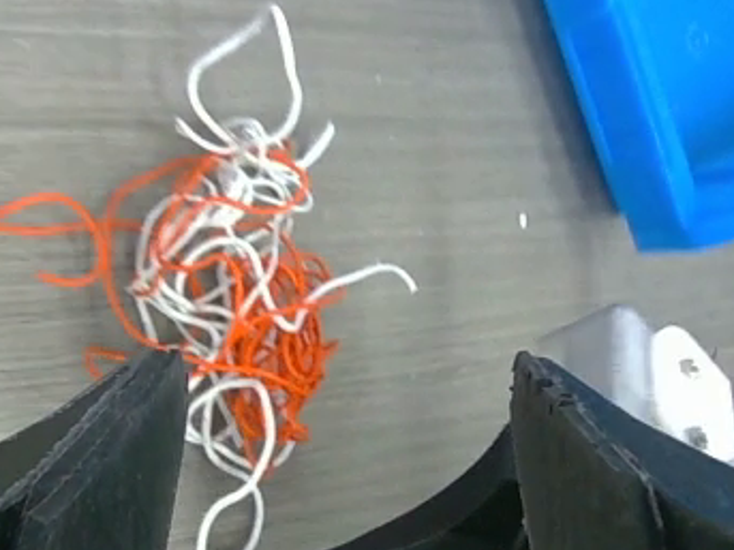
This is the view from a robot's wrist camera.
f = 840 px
Along the viewing direction, how far away is the spot at pixel (x=555, y=255)? Use inches. 15.7in
Ranking the spot at pixel (x=570, y=538) and the spot at pixel (x=161, y=210) by distance from the camera, which comes out farther? the spot at pixel (x=161, y=210)
I need to know which is nearer the camera, the spot at pixel (x=670, y=493) or the spot at pixel (x=580, y=401). the spot at pixel (x=670, y=493)
How far apart are the spot at pixel (x=570, y=538) and the spot at pixel (x=161, y=210) in real space, point to point? Use inches. 8.9in
Tell me how far into the scene the spot at pixel (x=585, y=268) sits, measured from the camera. Use inches. 16.1in
For this image, determine the depth of the spot at pixel (x=488, y=86). Use inches. 15.0in
Could you tell me how far apart the spot at pixel (x=580, y=401) and the spot at pixel (x=670, y=493) really are? Use inches. 1.3in
